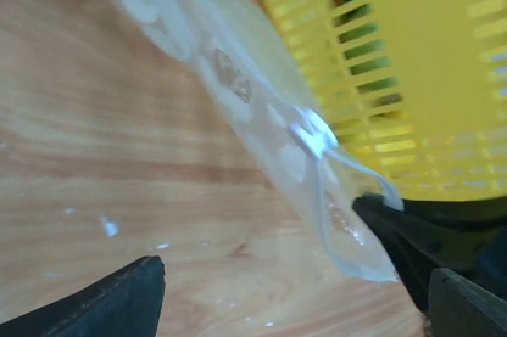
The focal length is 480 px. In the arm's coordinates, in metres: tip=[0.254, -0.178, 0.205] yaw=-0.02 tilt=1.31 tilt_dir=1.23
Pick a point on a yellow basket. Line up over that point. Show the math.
Yellow basket: pixel (447, 40)
Where the gripper would land: (38, 304)
Error right in the image: about 0.194 m
Error up in the image: about 0.209 m
Image right, in the arm's axes = (cos(yaw), sin(yaw)) = (cos(-0.02), sin(-0.02)) = (1.000, -0.020)
Image up, in the arm's axes = (-sin(yaw), cos(yaw)) = (0.020, 1.000)
Move = error right * image right + error up * image up = 0.194 * (1.000, -0.020) + 0.209 * (0.020, 1.000) = (0.198, 0.205) m
Target = tip + move = (0.254, -0.178) + (0.198, 0.205) = (0.452, 0.027) m
Length of the move = sqrt(0.198^2 + 0.205^2) = 0.285 m
Lined up before the move (within 0.02 m)? 0.285 >= 0.02, so no
